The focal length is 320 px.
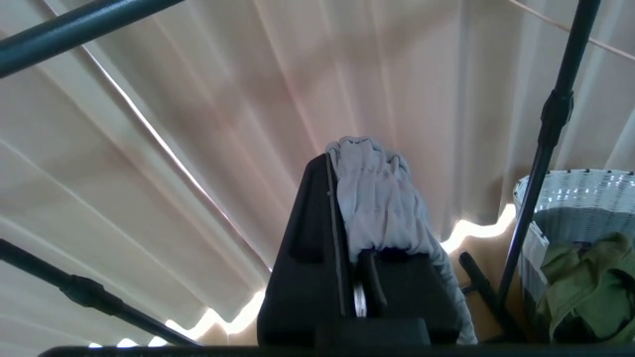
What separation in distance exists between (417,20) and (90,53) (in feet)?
1.852

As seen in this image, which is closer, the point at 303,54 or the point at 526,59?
the point at 303,54

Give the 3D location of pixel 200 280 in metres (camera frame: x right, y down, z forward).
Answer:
(-0.365, 0.335, 1.033)

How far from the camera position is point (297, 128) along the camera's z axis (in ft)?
2.478

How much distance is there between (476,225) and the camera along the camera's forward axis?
3.885 feet

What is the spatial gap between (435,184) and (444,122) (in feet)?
0.781

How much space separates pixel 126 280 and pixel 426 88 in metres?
0.976

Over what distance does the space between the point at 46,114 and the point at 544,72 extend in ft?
3.501

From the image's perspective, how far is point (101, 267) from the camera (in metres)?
0.882

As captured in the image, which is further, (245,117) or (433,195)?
(433,195)

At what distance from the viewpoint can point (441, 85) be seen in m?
0.724

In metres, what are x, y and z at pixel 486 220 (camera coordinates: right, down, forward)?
(0.615, 0.165, 1.171)

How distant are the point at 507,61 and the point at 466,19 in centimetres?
18.4

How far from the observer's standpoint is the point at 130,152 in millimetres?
706

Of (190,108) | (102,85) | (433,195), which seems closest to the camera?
(102,85)

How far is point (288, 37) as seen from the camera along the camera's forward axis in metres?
0.602

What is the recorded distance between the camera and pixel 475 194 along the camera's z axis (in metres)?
1.062

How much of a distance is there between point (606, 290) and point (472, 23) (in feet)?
1.774

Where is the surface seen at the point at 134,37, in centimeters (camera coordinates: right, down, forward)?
(-29.7, -22.5, 53.3)

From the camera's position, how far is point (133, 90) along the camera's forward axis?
56.2 centimetres

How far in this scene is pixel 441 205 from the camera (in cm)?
103.8

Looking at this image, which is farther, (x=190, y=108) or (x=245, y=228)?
(x=245, y=228)

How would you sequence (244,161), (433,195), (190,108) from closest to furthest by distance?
(190,108) < (244,161) < (433,195)
